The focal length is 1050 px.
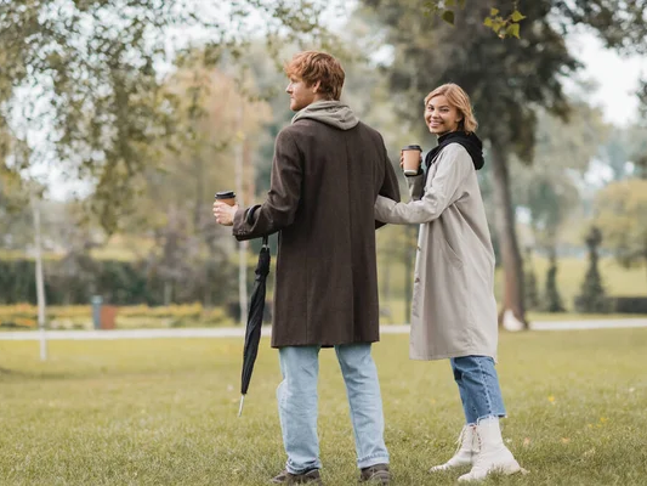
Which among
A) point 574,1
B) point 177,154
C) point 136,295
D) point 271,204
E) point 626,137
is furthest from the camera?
point 626,137

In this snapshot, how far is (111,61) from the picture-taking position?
1327 cm

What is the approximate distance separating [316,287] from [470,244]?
856mm

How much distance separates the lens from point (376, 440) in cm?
485

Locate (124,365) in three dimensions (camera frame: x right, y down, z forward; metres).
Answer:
(-3.11, 1.91, 16.45)

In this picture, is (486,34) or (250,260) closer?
(486,34)

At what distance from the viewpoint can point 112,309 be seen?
29.8m

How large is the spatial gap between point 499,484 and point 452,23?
10.4ft

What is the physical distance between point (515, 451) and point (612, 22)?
1618 cm

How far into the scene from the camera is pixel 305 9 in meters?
14.2

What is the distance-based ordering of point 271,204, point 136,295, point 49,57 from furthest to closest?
point 136,295 > point 49,57 > point 271,204

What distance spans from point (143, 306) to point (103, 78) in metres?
19.8

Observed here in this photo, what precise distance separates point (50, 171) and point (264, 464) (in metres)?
9.39

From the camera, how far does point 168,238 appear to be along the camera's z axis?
33.0 m

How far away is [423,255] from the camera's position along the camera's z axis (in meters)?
5.12

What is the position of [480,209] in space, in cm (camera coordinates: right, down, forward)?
(77, -16, 514)

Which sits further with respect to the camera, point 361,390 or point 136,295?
point 136,295

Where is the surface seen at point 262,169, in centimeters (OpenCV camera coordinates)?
(-266, -322, 4620)

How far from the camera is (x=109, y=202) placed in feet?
50.3

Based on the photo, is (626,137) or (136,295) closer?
(136,295)

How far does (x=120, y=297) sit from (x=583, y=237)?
17.9 meters

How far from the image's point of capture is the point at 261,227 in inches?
183

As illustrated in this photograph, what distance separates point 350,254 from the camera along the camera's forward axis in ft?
15.6
